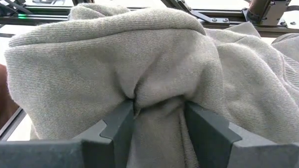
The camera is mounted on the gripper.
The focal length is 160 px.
the olive garment near [157, 106] in-plane TCP correction	0.3 cm to the left; 0.3 cm up
